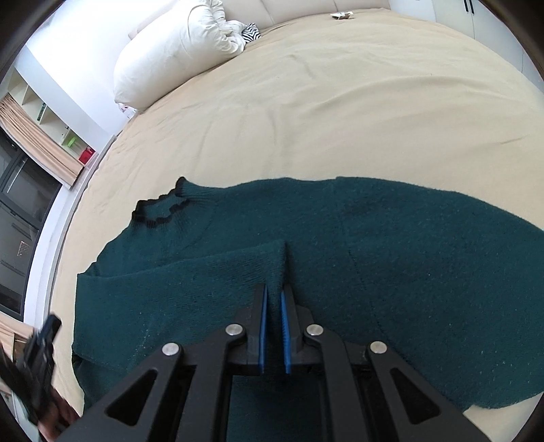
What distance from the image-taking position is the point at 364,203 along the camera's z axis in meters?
0.132

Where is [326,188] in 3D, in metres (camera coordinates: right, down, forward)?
(0.041, -0.035, 0.150)

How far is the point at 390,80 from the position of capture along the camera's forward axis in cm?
19.7

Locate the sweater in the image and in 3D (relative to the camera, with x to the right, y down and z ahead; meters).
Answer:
(374,255), at (0.061, 0.012, 0.114)

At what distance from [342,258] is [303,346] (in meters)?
0.064

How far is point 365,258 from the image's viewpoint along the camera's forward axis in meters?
0.116

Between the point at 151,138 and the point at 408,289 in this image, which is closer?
the point at 408,289

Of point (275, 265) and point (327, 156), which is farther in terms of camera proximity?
point (327, 156)

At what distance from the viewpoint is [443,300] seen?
0.275 feet

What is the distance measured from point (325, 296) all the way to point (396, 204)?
3.08 inches

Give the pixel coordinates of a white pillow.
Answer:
(177,51)

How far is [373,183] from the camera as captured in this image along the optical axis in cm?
13.5

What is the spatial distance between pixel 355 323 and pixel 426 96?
0.271m

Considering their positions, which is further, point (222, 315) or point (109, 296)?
point (109, 296)

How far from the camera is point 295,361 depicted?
0.218 feet

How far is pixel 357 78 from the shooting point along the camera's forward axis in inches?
8.82

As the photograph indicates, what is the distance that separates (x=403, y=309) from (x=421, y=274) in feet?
0.077

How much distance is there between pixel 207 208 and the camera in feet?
0.635

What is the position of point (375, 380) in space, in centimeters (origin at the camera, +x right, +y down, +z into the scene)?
(3.5, 4.9, 5.1)
